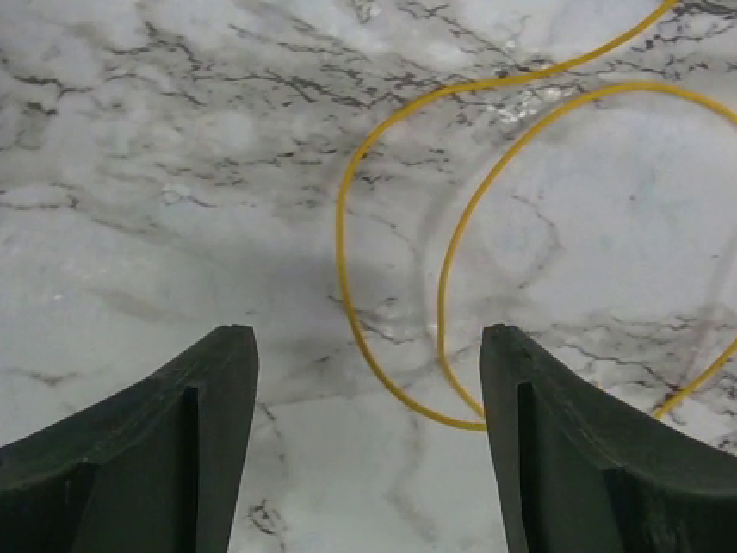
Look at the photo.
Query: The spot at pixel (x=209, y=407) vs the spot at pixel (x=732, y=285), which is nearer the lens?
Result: spot at pixel (x=209, y=407)
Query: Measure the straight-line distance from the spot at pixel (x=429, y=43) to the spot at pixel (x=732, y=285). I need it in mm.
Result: 126
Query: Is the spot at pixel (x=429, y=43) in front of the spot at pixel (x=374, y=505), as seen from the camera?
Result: yes
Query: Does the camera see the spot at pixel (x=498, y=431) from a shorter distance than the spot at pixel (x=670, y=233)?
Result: yes
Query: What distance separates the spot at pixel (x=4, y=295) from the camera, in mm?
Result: 179
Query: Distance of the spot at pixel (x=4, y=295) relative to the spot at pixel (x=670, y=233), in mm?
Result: 191
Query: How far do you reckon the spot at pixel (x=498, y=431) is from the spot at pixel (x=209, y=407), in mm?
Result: 58
